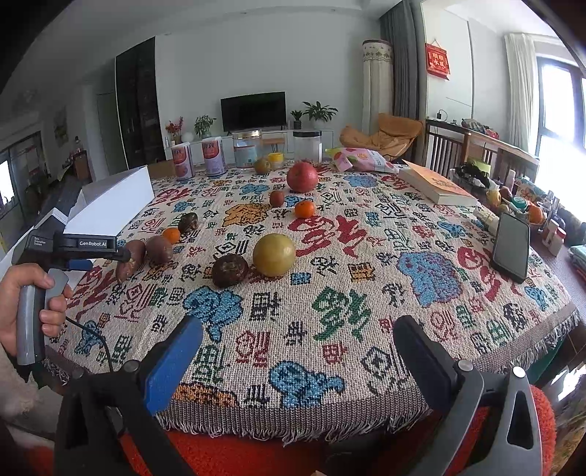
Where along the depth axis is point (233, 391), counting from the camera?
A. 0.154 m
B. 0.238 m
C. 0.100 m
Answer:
A
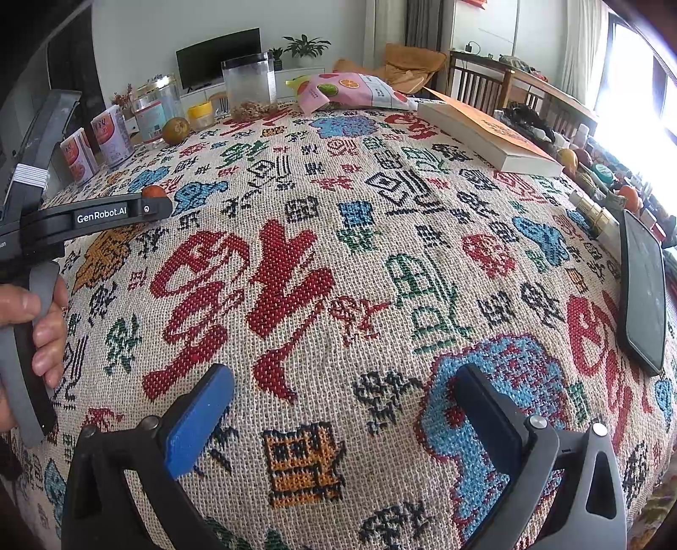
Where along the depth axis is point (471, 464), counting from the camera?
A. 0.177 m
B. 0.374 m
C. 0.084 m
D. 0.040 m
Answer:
C
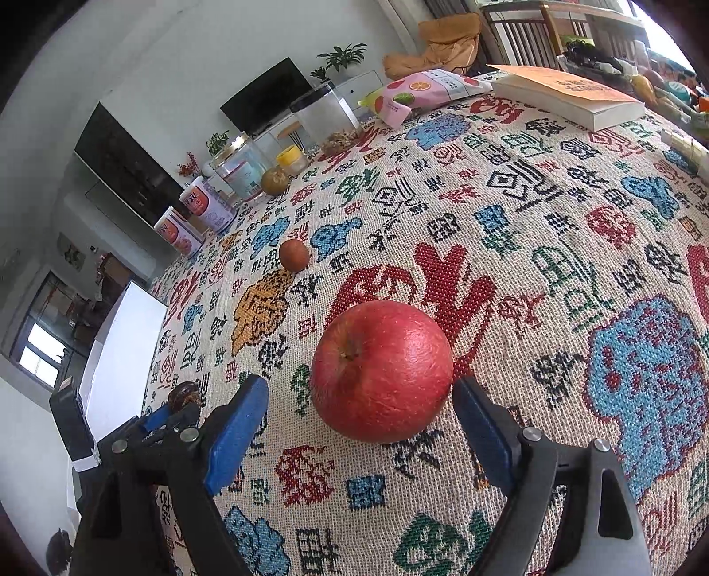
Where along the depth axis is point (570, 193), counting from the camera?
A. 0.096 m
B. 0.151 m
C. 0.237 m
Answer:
B
